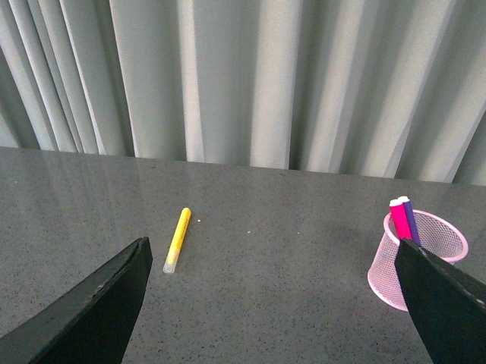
Along the approach direction, how far must the gripper still advance to reach the yellow marker? Round it. Reply in plain English.
The forward distance from the fingertips along the gripper's pointing direction to the yellow marker is 27 centimeters.
Operator question: is the yellow marker to the gripper's left in this view? Yes or no?
yes
